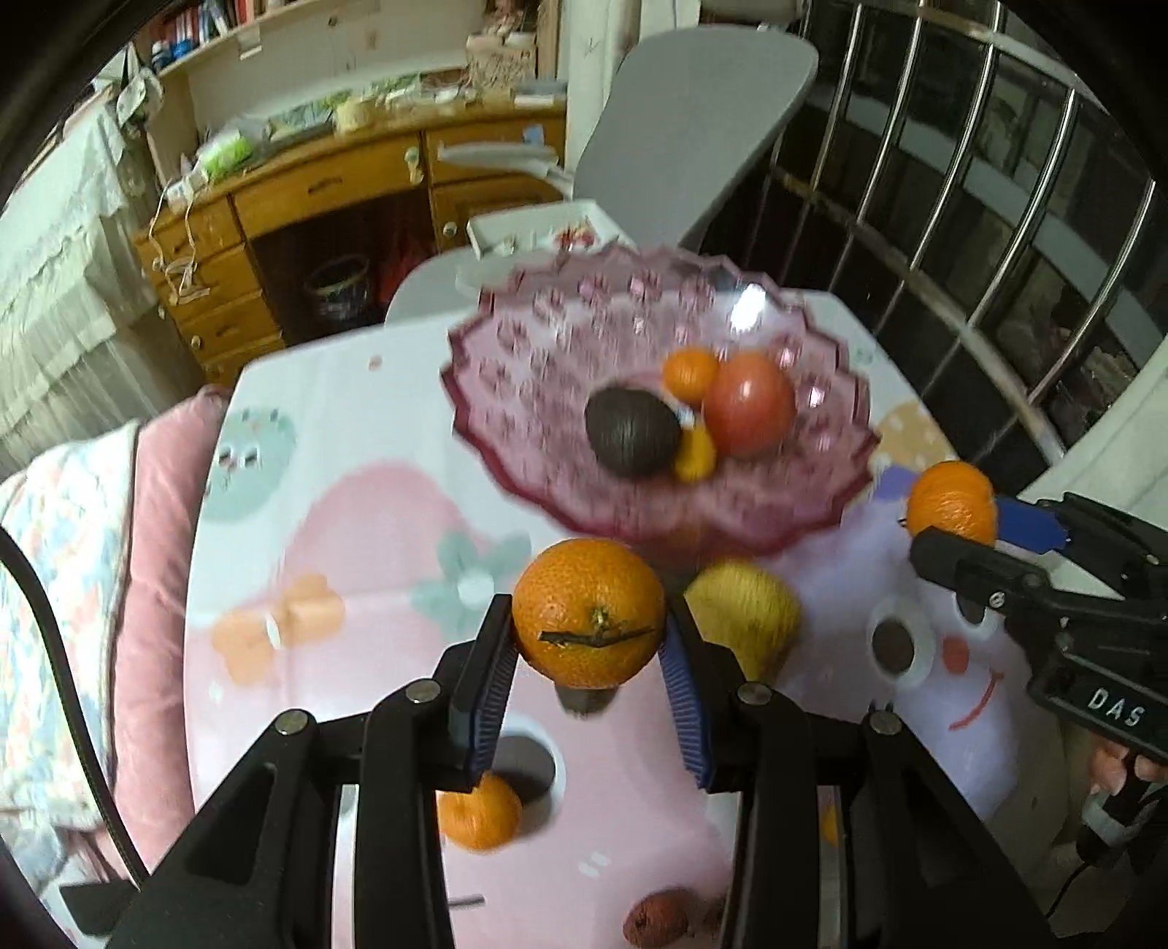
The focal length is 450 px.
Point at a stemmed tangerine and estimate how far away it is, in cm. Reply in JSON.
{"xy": [588, 612], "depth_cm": 10.1}
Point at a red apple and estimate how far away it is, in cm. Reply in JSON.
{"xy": [747, 404], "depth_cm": 24.6}
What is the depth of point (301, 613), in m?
0.231
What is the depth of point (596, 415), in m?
0.256
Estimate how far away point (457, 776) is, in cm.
6.1
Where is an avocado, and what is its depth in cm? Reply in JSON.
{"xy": [631, 431], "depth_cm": 24.3}
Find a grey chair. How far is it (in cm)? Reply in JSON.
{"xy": [686, 117], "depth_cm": 43.5}
